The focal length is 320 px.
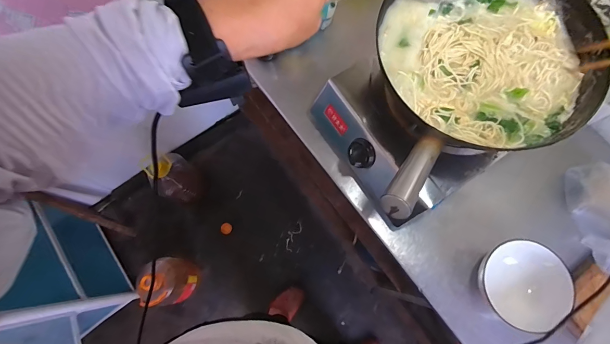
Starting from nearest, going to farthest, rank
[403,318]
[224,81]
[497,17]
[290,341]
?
[224,81]
[290,341]
[497,17]
[403,318]

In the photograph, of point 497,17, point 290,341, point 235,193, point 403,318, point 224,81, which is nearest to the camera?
point 224,81

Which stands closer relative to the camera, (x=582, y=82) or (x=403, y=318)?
(x=582, y=82)

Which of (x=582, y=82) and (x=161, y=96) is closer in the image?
(x=161, y=96)

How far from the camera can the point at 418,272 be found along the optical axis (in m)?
0.60

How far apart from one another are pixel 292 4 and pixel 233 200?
1174 millimetres

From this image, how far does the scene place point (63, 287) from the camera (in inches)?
34.21

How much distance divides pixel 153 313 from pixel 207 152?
0.65 m

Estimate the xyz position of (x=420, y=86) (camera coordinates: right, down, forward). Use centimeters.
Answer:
(16.6, -12.3, 46.5)

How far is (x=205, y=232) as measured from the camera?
133.2cm

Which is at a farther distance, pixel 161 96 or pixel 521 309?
pixel 521 309

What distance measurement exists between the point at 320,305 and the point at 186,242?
0.59 meters

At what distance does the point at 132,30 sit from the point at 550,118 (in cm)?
51.9

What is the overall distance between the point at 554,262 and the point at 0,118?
0.70 metres

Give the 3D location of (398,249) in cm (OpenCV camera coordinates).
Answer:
(17.5, 14.5, 60.4)

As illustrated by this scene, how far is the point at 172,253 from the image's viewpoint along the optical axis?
1292 mm

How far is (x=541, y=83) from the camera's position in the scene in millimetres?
472

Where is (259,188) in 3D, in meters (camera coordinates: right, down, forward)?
(-0.192, 0.072, 1.380)

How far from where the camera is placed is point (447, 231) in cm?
60.7

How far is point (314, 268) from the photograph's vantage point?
51.72 inches

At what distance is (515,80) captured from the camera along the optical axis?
47.3 cm

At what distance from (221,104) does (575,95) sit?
1.20m

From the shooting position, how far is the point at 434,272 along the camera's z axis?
59.5 centimetres
